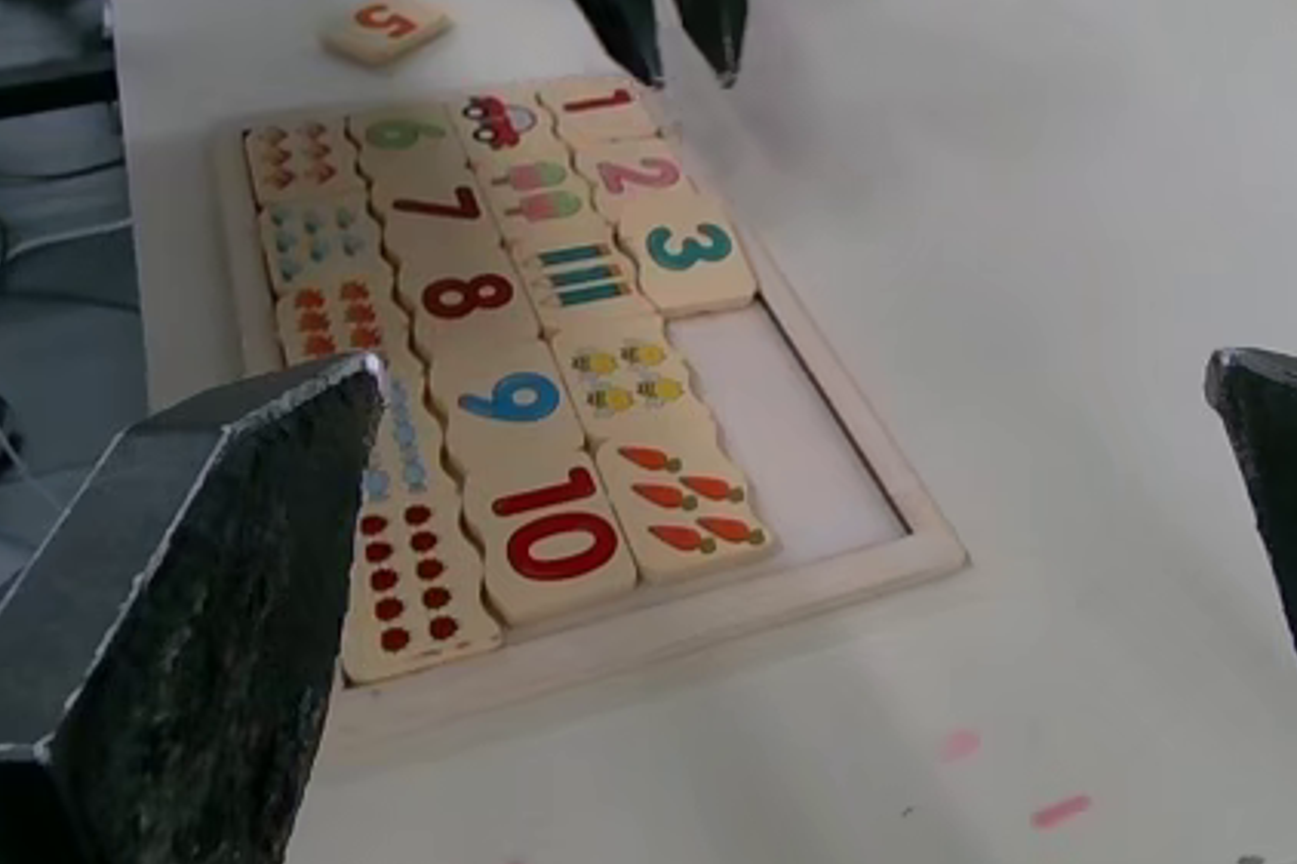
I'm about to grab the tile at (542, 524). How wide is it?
26 mm.
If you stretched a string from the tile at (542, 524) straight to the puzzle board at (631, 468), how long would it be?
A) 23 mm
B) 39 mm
A) 23 mm
